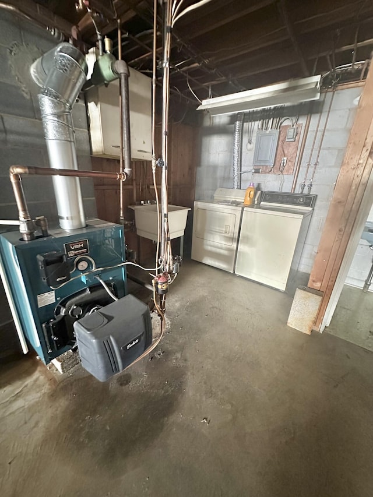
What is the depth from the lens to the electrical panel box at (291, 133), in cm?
260.2
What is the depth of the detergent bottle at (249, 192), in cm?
274.8
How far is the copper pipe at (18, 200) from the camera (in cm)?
104.9
